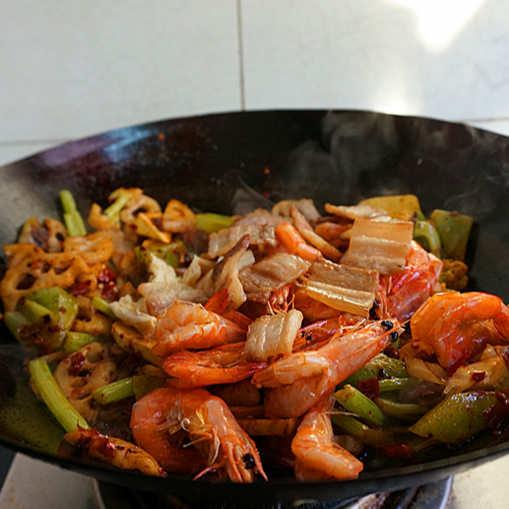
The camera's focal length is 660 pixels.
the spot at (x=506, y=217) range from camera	0.430 m
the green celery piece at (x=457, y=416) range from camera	0.319 m
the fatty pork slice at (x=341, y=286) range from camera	0.373 m
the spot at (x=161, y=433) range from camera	0.322 m
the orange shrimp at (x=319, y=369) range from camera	0.315 m
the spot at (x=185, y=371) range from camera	0.324 m
